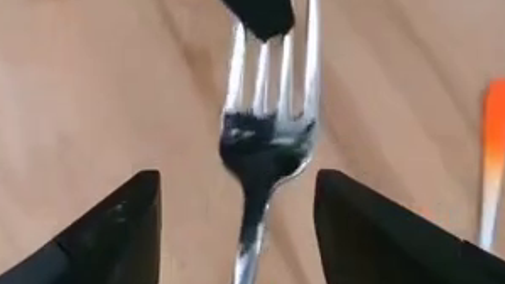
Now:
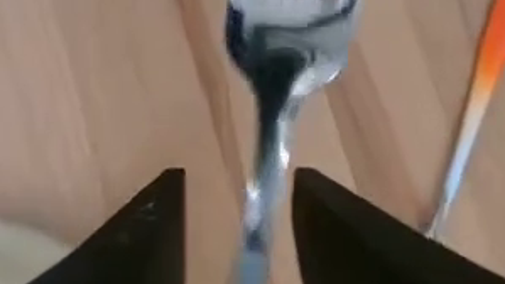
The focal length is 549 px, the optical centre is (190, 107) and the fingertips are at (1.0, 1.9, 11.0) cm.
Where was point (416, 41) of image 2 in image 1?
[426, 139]
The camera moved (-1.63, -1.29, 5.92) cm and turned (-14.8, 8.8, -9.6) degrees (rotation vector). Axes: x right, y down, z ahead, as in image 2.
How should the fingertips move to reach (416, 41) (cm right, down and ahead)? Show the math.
In image 1: (426, 139)
Lens distortion: small
With the camera's turn undone = (426, 139) rotated by (14.8, -8.8, 9.6) degrees = (337, 29)
Disparity in x = 337 - 416 = -79 px
Pixels from centre = 337 - 190 = 147 px
Depth = (focal length × move right - pixels from centre × move ahead) / disparity = (549 × (-1.63) - 147 × 5.92) / (-79) = (-894.87 - 870.24) / (-79) = -1765.11 / (-79) = 22.3 cm
Right of the camera = (x - centre x) × depth / focal length = (416 - 190) × 22.3 / 549 = 9.2 cm
Down from the camera = (y - centre y) × depth / focal length = (41 - 107) × 22.3 / 549 = -2.7 cm
Offset = (right, down, depth) - fingertips = (9.2, -2.7, 22.3) - (1.0, 1.9, 11.0) = (8.2, -4.6, 11.3) cm
Would closing now pinch that exact spot? no
